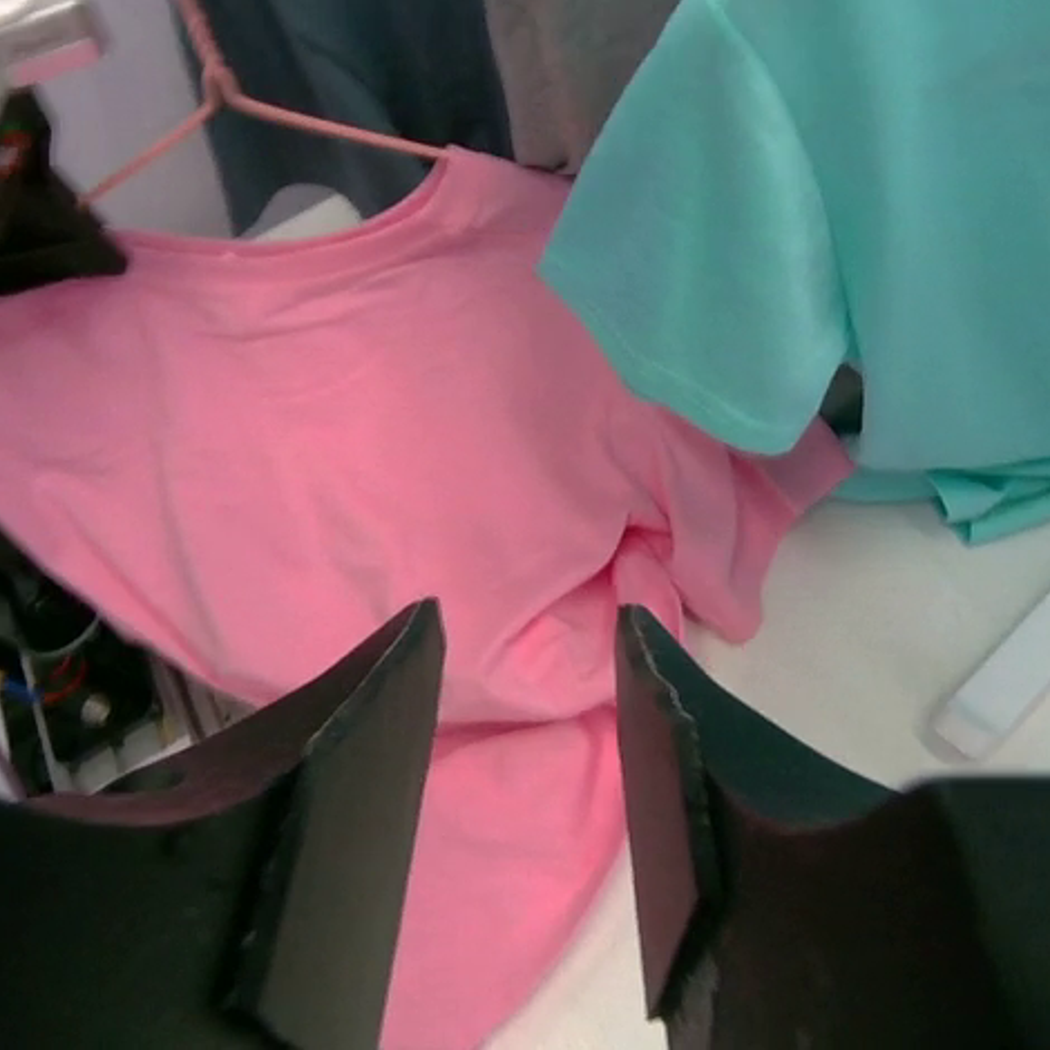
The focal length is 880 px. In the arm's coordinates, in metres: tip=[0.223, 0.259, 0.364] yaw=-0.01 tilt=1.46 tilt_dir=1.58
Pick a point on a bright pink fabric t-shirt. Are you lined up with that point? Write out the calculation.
Bright pink fabric t-shirt: pixel (262, 445)
Spot straight below the gripper: (672, 932)
Gap right in the picture ≈ -0.209 m
Gap up in the picture ≈ 0.241 m
Picture right, in the arm's axes = (cos(yaw), sin(yaw)) = (cos(-0.01), sin(-0.01)) = (1.000, -0.010)
Picture up, in the arm's axes = (-sin(yaw), cos(yaw)) = (0.010, 1.000)
Move = gap right · picture right + gap up · picture up = -0.209 · (1.000, -0.010) + 0.241 · (0.010, 1.000) = (-0.207, 0.243) m
Goal = tip + move = (0.223, 0.259) + (-0.207, 0.243) = (0.016, 0.502) m
Distance to move = √((-0.207)² + 0.243²) = 0.319 m
Lined up (within 0.02 m)? 0.319 ≥ 0.02, so no
